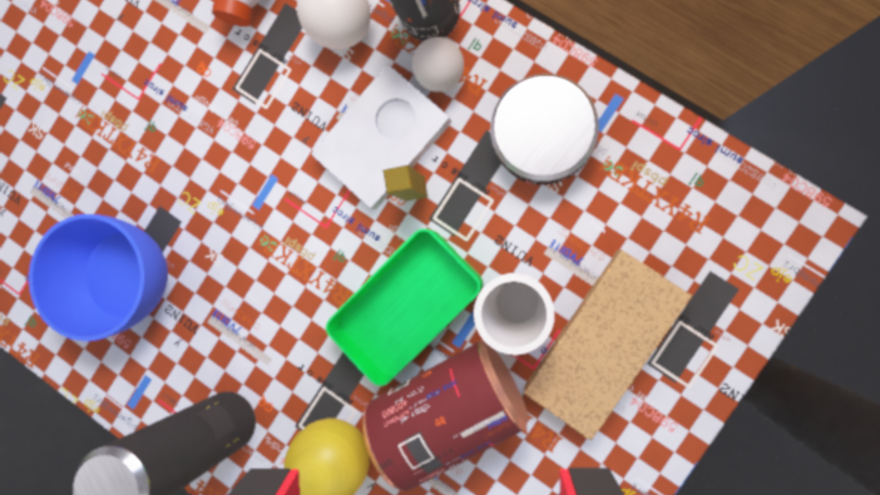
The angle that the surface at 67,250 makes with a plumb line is 16°.
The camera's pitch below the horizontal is 80°.
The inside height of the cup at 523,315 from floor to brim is 0.08 m.
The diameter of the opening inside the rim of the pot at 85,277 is 0.10 m.
